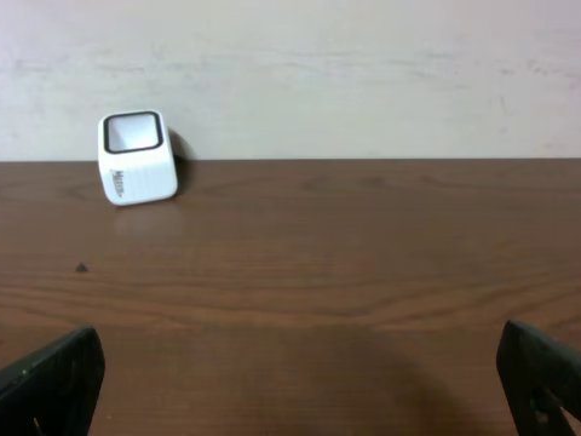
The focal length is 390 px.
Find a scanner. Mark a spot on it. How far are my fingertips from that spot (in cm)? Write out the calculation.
Where the fingertips would meet: at (293, 360), depth ≈ 9.5 cm
Scanner: at (137, 158), depth ≈ 47.0 cm
Forward = object depth - fingertip depth = 47.0 - 9.5 = 37.5 cm
Right of the fingertips ≈ -18.8 cm
Down from the fingertips ≈ -10.5 cm
Distance = sqrt(forward^2 + right^2 + down^2) = sqrt(37.5^2 + (-18.8)^2 + (-10.5)^2) = 43.2 cm
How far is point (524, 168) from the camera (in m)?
0.564
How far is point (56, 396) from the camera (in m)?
0.076
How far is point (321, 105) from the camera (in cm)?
56.4
